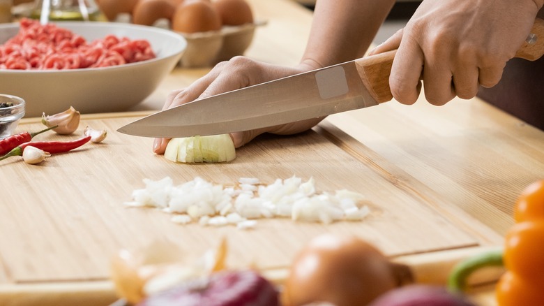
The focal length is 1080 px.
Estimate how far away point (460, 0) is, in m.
0.949
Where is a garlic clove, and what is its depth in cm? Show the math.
Position in the image: (63, 121)
Edge pixels: (42, 122), (79, 120)
Size in the image = sqrt((79 - 42)^2 + (122 - 120)^2) = 37 px
Actual size: about 3.6 cm
Depth = focal length * actual size / size in the image = 1080 * 3.6 / 37 = 105.1 cm
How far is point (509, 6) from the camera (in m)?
0.944
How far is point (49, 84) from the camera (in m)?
1.094
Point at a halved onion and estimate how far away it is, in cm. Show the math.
Position in the image: (201, 149)
Edge pixels: (164, 151), (234, 148)
Size in the image = sqrt((234 - 164)^2 + (151 - 148)^2) = 70 px
Actual size: about 6.3 cm
Depth = focal length * actual size / size in the image = 1080 * 6.3 / 70 = 97.2 cm
